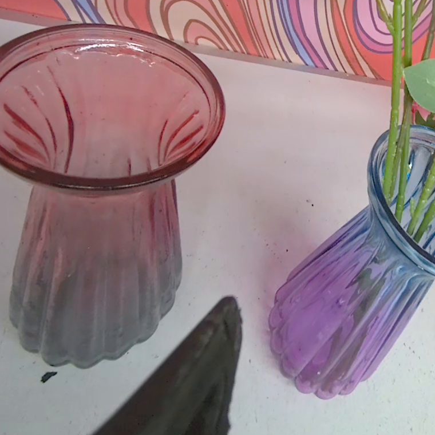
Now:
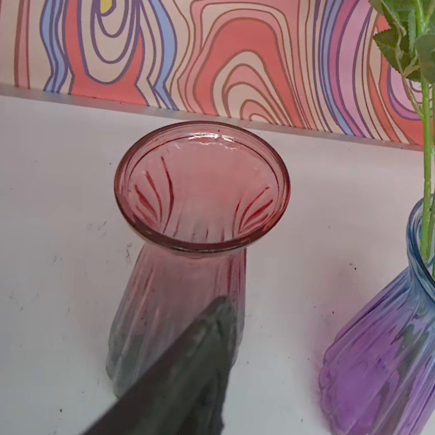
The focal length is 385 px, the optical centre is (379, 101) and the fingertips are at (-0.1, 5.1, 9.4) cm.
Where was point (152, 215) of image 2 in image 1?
[37, 144]
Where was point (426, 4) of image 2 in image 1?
out of view
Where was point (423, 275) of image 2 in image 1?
[384, 215]
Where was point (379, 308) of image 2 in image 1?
[336, 248]
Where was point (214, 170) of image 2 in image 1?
[129, 90]
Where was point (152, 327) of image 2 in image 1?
[56, 274]
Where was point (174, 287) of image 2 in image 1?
[78, 229]
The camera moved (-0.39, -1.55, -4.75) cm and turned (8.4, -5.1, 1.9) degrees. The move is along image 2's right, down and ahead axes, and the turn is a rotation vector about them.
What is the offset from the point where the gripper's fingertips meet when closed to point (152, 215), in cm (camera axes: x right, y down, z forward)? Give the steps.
Same point in image 1: (37, 144)
Lens distortion: small
Without the rotation = (37, 144) rotated by (-8.4, 5.1, -1.9) degrees = (88, 208)
Parallax in x = 88 − 152 = -64 px
Pixels from centre = 88 − 379 = -291 px
Depth = (focal length × move right − pixels from centre × move ahead) / parallax = (385 × (-0.39) − (-291) × (-4.75)) / (-64) = (-150.15 − 1382.25) / (-64) = -1532.4 / (-64) = 23.9 cm
Right of the camera ≈ -14.2 cm
Down from the camera ≈ 6.7 cm
Offset = (right, down, depth) − fingertips = (-14.2, 6.7, 23.9) − (-0.1, 5.1, 9.4) = (-14.1, 1.6, 14.5) cm
Would the fingertips close on that exact spot? no
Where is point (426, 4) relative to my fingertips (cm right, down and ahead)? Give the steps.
Same point in image 1: out of view, so can't triangulate
Estimated depth ≈ 23.4 cm
Right of the camera ≈ 2.9 cm
Down from the camera ≈ -5.5 cm
Offset = (right, down, depth) − fingertips = (2.9, -5.5, 23.4) − (-0.1, 5.1, 9.4) = (3.0, -10.6, 14.0) cm
Would the fingertips close on that exact spot? no
